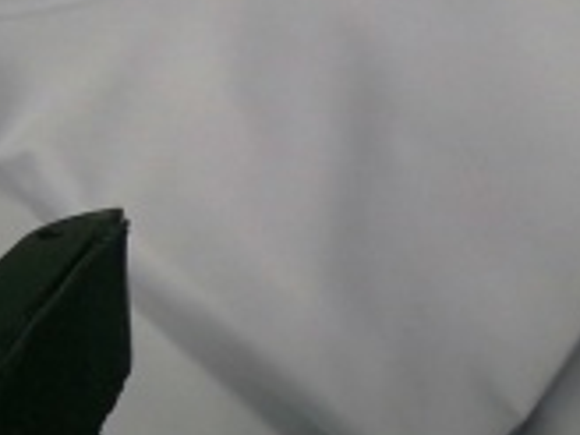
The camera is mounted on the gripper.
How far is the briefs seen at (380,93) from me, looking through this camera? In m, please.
0.164 metres
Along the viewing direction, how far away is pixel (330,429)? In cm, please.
12.6 centimetres
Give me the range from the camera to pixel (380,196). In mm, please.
148 millimetres
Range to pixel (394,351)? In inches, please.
5.1 inches
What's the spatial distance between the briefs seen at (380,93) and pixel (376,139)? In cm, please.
1.3 centimetres
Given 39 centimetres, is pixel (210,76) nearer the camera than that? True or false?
true
